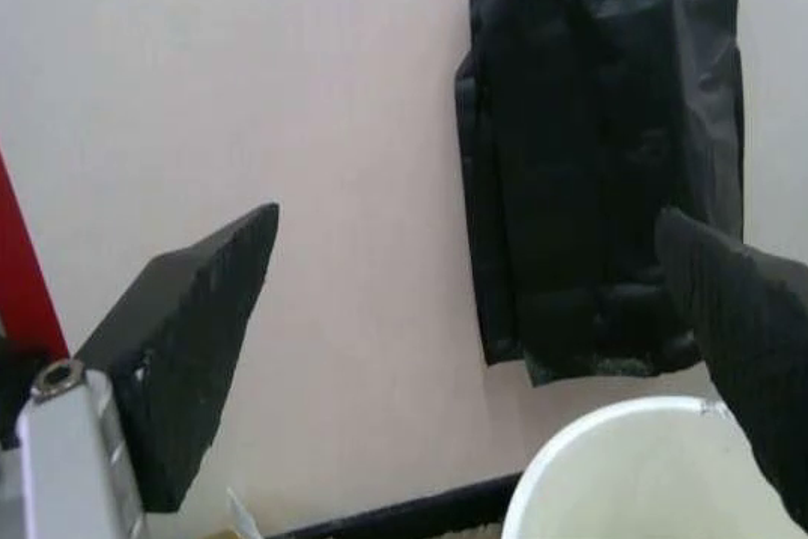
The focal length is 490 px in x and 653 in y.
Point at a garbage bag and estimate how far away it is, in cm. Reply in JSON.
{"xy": [601, 77], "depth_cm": 45.7}
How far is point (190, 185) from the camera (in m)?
0.50
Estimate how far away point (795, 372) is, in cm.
8.1
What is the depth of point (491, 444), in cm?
62.3
